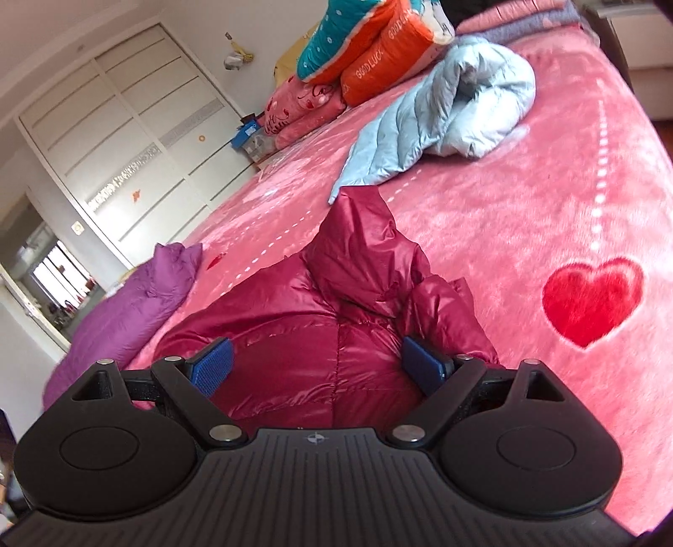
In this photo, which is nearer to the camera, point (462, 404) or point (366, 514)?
point (366, 514)

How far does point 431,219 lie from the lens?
0.249 metres

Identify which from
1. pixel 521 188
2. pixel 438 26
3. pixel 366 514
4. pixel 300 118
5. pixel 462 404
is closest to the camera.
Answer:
pixel 366 514

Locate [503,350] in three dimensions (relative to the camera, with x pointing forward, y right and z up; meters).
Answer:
(0.127, 0.080, -0.033)

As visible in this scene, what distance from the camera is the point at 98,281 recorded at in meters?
2.187

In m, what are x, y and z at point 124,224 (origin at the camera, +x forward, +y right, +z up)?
(2.107, -1.605, 0.413)

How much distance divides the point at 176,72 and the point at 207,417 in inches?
120.35

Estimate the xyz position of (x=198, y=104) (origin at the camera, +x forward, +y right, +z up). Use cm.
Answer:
(230.8, -113.2, 149.5)

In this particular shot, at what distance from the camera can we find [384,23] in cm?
72.6

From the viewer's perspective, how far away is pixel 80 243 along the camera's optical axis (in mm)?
2017

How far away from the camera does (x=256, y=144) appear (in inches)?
88.29

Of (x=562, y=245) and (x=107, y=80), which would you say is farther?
(x=107, y=80)

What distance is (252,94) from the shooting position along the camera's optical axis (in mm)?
2191

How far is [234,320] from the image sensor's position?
158 millimetres

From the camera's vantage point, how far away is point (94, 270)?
2.142 meters

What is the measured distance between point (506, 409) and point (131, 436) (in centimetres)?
8.3

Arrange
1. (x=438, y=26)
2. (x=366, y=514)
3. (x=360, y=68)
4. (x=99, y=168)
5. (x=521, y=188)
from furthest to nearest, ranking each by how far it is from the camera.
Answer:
1. (x=99, y=168)
2. (x=360, y=68)
3. (x=438, y=26)
4. (x=521, y=188)
5. (x=366, y=514)

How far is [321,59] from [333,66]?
0.055m

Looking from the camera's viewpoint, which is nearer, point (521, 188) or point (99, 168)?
point (521, 188)

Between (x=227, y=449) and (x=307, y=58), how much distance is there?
1.319 metres

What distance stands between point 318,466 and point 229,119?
9.723ft

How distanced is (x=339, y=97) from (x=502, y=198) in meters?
1.178

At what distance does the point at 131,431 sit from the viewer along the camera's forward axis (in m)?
0.052
